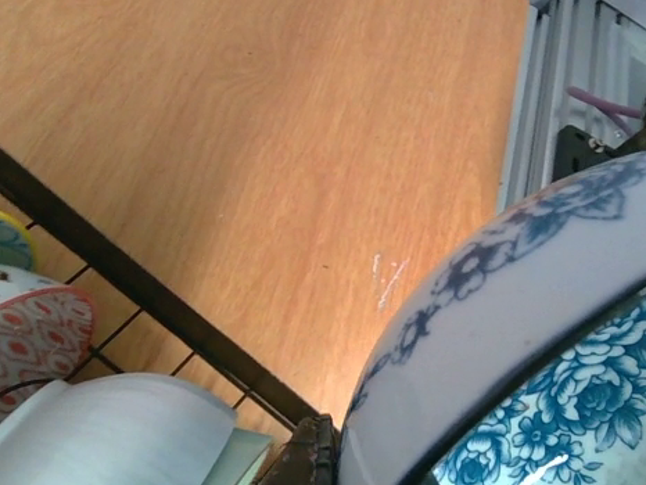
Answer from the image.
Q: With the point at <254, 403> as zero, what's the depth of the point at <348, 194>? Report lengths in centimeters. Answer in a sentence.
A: The extra depth of the point at <348, 194> over the point at <254, 403> is 7.8 cm.
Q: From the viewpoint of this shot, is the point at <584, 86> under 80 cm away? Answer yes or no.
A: yes
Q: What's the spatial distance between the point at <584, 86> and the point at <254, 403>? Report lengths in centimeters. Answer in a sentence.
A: The vector from the point at <584, 86> to the point at <254, 403> has a length of 44.9 cm.
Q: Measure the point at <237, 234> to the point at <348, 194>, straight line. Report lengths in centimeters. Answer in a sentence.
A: The straight-line distance between the point at <237, 234> and the point at <348, 194> is 8.8 cm.
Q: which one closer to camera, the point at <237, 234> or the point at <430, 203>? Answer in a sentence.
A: Of the point at <237, 234> and the point at <430, 203>, the shallower in depth is the point at <237, 234>.
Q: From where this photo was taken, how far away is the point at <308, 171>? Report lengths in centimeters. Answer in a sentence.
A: The point at <308, 171> is at a depth of 38.4 cm.
